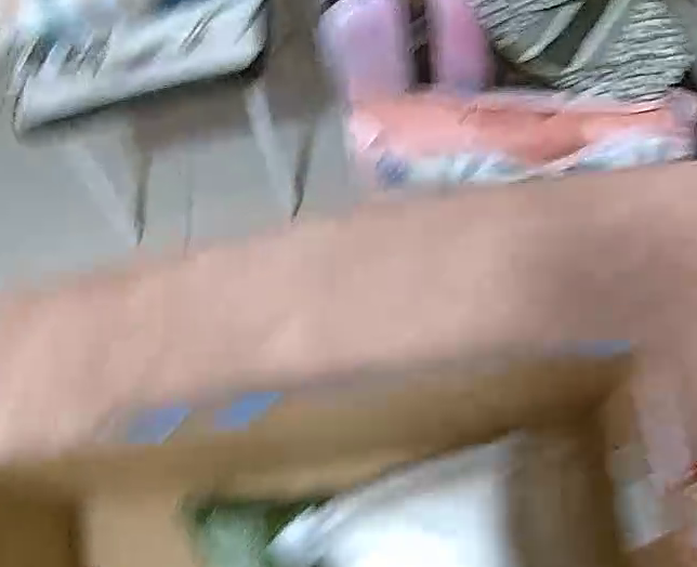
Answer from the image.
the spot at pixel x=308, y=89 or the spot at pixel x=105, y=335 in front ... the spot at pixel x=105, y=335
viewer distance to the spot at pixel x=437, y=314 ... 15.8 in
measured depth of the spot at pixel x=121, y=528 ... 14.6 in
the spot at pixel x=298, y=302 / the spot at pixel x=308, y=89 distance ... 44.0 in
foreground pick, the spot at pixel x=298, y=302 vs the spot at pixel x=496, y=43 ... the spot at pixel x=298, y=302
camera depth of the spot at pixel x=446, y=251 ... 16.5 in
